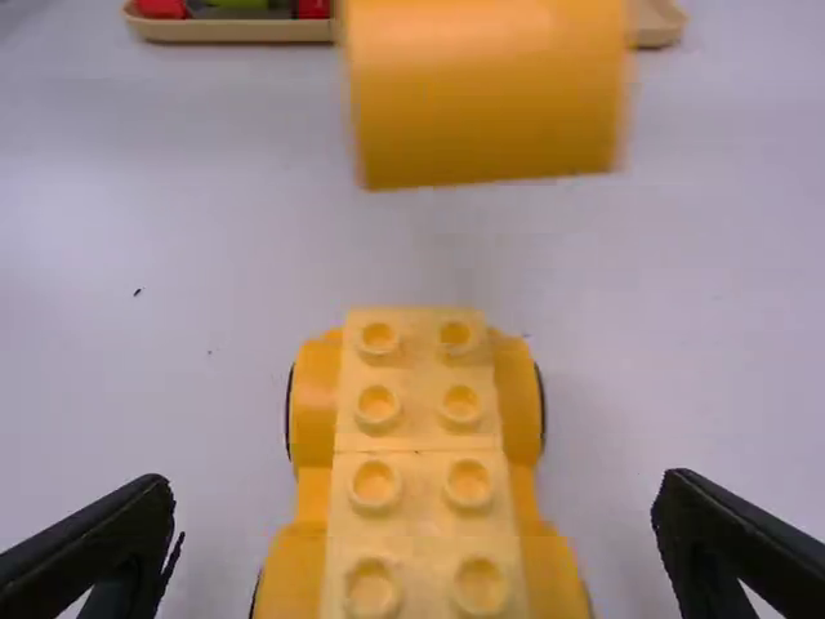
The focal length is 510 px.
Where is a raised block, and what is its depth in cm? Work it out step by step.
Location: (489, 90)
Edge pixels: (351, 95), (627, 95)
Span in the image = 627 - 351 = 276 px
Actual span ~ 3.3 cm
Depth = focal length * actual span / span in the image = 510 * 3.3 / 276 = 6.1 cm
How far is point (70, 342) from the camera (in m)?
0.160
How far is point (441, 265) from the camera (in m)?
0.189
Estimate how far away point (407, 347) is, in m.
0.109
